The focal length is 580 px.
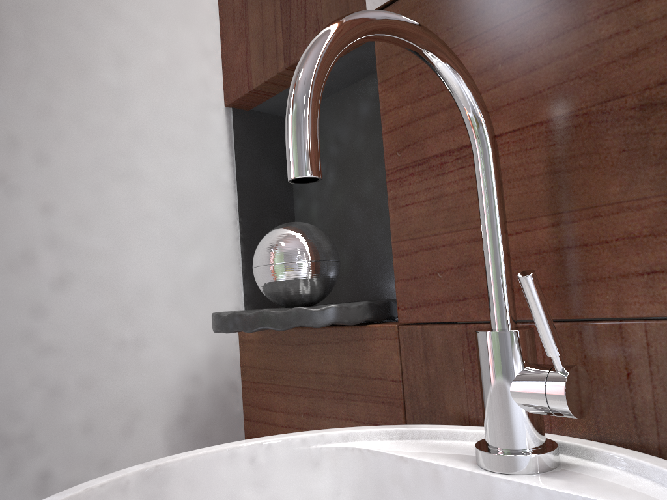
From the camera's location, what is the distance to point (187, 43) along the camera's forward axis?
81cm

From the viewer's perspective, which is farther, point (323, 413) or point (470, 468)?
point (323, 413)

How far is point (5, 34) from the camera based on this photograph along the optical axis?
665mm

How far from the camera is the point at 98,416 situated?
0.68 m

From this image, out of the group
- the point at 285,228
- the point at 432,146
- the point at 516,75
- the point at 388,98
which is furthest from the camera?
the point at 285,228

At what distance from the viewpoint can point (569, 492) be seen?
348 mm

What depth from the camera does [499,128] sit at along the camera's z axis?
0.48 metres

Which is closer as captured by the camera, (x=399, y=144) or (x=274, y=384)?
(x=399, y=144)

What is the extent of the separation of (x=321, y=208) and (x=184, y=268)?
0.22 meters

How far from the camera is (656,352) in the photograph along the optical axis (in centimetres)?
38

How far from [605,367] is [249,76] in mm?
580

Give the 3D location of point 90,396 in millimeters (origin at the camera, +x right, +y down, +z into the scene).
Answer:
(-285, 172, 678)

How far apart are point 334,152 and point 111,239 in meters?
0.32

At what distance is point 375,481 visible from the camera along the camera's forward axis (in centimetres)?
48

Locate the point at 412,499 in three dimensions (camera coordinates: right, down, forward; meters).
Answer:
(0.06, 0.19, 0.45)

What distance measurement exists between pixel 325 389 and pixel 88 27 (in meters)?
0.54

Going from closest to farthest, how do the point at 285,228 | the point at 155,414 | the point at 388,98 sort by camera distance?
the point at 388,98 → the point at 285,228 → the point at 155,414

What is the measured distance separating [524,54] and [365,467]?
1.19 ft

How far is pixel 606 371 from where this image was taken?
0.41 metres

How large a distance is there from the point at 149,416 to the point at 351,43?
553mm

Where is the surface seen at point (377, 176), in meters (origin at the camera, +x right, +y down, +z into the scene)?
(0.06, -0.10, 0.76)

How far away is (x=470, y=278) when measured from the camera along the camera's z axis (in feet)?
1.65

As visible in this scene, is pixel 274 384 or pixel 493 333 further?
pixel 274 384
